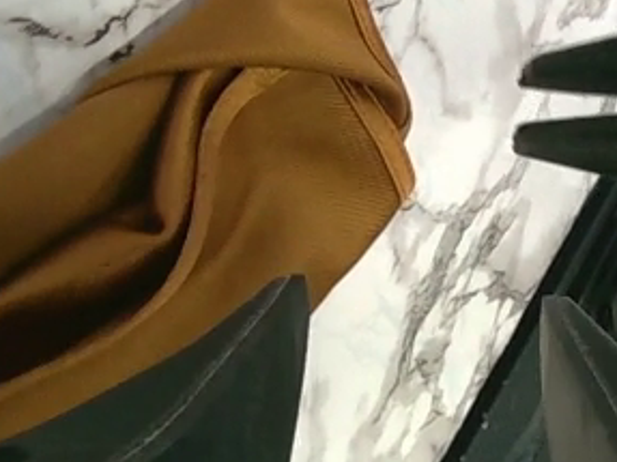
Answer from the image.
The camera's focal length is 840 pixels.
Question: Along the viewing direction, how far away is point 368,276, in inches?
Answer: around 11.2in

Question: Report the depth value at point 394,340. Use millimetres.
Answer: around 307mm

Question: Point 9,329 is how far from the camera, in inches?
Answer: around 6.4in

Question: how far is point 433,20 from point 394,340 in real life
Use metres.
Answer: around 0.116m

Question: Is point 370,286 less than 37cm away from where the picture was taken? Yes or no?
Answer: yes

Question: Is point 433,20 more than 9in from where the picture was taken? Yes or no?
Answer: yes

